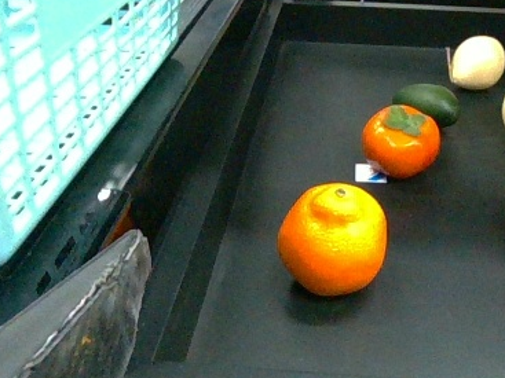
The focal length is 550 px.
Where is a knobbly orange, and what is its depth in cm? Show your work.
Position in the image: (333, 239)
Endpoints: (332, 183), (332, 296)
Span in pixels = 296 - 183 = 113 px
Actual span ≈ 9.8 cm
Depth = focal length · actual span / span in pixels = 550 · 9.8 / 113 = 47.7 cm
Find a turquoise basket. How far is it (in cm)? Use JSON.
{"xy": [15, 37], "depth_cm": 26.4}
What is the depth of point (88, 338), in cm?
7.9
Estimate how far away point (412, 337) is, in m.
0.46
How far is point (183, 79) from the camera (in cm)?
50.5
